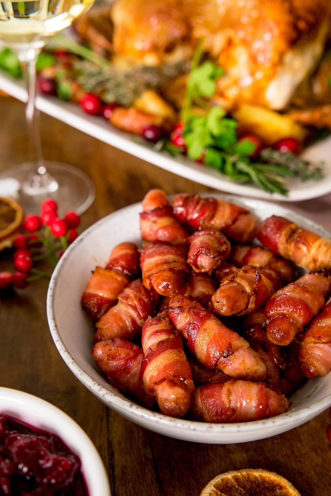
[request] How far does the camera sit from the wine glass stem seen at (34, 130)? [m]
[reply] It's about 0.549 meters away.
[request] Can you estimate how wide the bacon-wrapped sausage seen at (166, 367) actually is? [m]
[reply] My estimate is 0.024 meters.
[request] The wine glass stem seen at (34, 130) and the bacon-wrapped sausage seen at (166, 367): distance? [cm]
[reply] Straight line: 26.1 centimeters.
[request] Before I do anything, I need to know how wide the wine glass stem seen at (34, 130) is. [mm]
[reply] I'd put it at 8 millimeters.
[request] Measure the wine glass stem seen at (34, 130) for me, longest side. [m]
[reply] It measures roughly 0.109 meters.
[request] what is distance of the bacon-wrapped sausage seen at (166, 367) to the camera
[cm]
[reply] 35.6 centimeters from the camera.
